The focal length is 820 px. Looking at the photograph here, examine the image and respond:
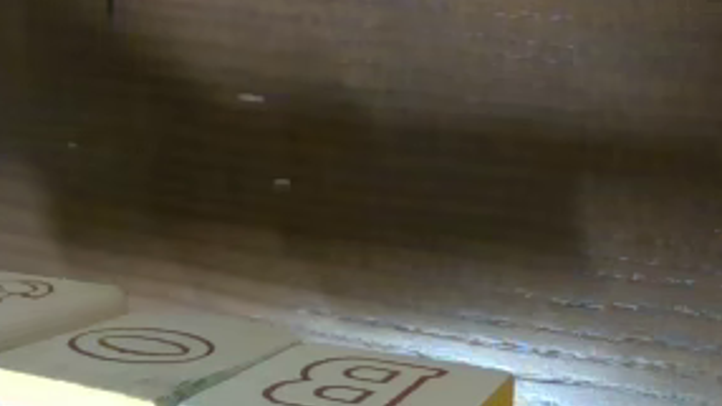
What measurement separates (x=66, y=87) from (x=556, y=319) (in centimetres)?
11.4

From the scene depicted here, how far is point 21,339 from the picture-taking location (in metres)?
0.116

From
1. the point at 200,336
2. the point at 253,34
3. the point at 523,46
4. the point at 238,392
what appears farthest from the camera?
the point at 253,34

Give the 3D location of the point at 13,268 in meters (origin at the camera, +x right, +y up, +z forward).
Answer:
(-0.076, -0.015, 0.194)

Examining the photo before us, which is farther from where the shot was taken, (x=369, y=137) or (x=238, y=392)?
(x=369, y=137)

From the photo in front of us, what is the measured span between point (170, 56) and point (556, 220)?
0.086 m

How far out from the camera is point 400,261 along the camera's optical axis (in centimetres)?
16.0

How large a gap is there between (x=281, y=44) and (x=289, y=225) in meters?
0.036

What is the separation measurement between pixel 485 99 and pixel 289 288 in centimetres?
5.5

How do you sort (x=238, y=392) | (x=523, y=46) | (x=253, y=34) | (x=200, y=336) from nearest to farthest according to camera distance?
1. (x=238, y=392)
2. (x=200, y=336)
3. (x=523, y=46)
4. (x=253, y=34)

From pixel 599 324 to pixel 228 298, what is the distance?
7.6 centimetres

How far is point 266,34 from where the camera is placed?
169mm

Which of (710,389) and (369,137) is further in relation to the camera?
(369,137)

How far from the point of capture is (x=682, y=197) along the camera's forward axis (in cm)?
14.0

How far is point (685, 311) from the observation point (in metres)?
0.140

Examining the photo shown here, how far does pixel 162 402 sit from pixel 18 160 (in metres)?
0.116

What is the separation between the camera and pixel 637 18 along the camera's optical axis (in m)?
0.142

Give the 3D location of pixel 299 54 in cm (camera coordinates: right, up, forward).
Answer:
(-1.1, 2.9, 16.7)

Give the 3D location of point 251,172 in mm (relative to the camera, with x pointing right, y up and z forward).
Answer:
(-21, 6, 171)

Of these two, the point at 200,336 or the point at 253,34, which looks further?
the point at 253,34

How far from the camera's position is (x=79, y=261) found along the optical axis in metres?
0.187

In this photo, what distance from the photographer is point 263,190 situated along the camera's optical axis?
0.170 m

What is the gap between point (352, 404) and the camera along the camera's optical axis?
3.67 inches
